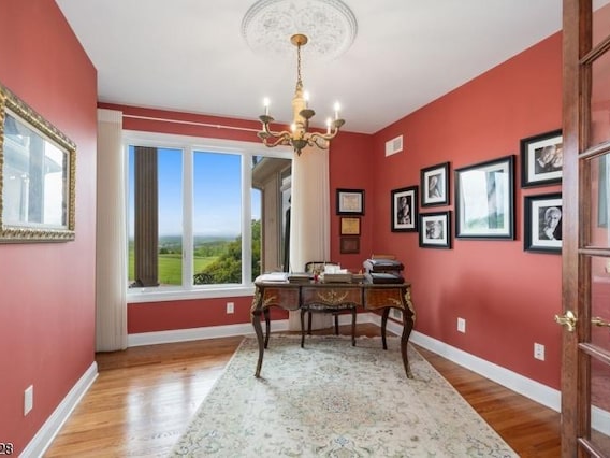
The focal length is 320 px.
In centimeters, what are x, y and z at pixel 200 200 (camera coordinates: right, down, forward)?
(-128, -35, 384)

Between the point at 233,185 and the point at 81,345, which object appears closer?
the point at 81,345

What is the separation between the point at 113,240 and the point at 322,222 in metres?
2.38

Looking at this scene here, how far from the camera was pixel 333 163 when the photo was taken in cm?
427

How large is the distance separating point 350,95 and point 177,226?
2.42 m

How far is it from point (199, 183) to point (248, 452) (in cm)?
295

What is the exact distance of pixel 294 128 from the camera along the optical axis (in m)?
2.19

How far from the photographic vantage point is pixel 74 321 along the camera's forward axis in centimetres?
224

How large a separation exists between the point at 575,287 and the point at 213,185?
3.57 metres

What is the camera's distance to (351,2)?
193 centimetres

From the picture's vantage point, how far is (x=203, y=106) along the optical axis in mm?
3523

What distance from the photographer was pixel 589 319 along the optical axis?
1.08 metres

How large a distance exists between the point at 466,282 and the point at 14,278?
325 cm

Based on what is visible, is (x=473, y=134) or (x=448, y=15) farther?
(x=473, y=134)

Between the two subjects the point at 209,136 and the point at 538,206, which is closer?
the point at 538,206

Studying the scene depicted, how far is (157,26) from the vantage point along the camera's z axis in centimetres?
215

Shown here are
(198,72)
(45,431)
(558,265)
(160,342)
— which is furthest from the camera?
(160,342)

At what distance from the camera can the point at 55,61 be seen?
1.94m

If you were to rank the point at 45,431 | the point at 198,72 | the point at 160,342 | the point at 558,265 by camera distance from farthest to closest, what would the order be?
the point at 160,342 → the point at 198,72 → the point at 558,265 → the point at 45,431

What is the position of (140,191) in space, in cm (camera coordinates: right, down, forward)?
(-190, -43, 362)

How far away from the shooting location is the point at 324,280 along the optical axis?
2611mm

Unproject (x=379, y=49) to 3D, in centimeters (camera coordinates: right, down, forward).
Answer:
(57, -137, 244)

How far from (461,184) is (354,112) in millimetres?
1448
